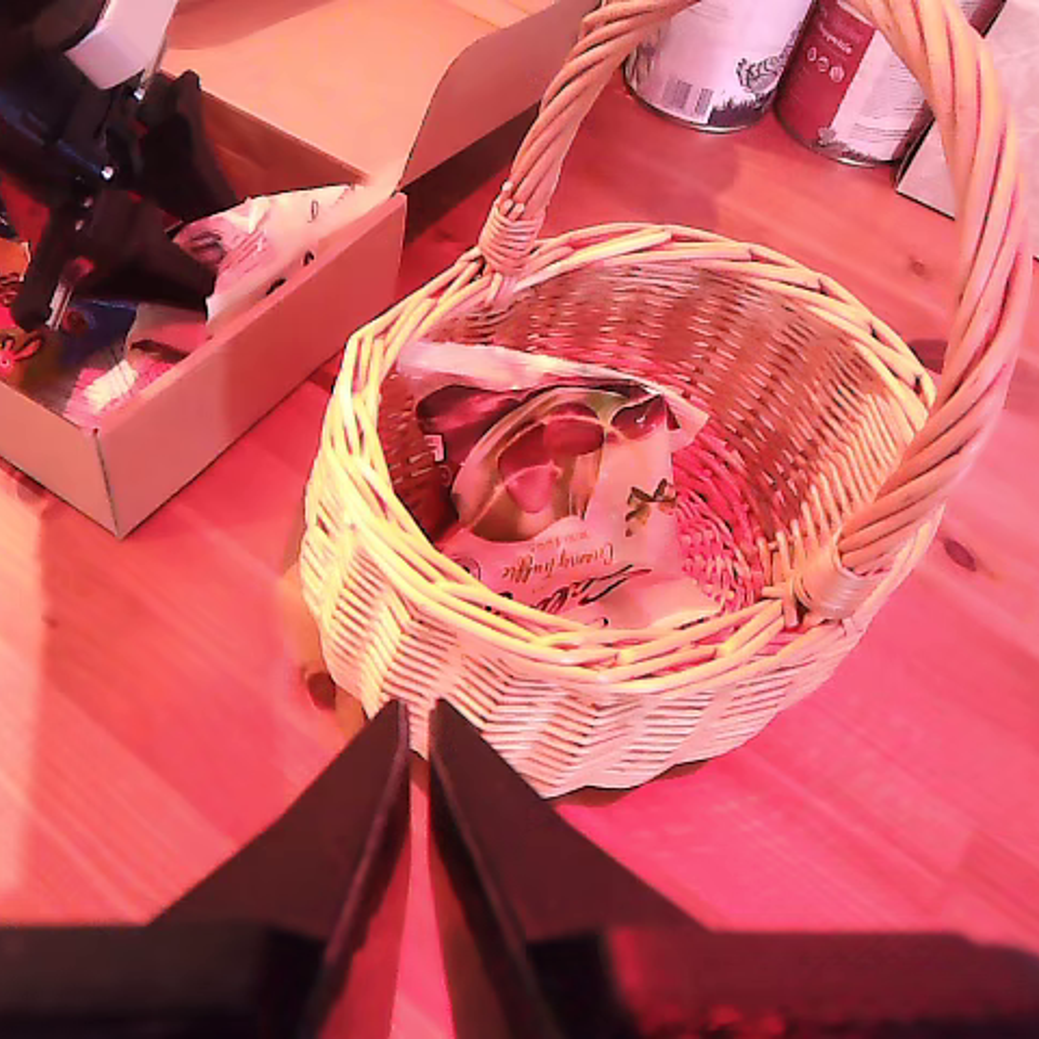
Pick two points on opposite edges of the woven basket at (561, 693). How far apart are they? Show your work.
Physical size: about 17.6 cm
Edge pixels: (484, 232), (924, 555)
Apparent size = sqrt((924 - 484)^2 + (555 - 232)^2) = 546 px
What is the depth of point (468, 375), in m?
0.351
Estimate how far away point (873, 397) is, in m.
0.354
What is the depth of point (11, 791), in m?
0.350
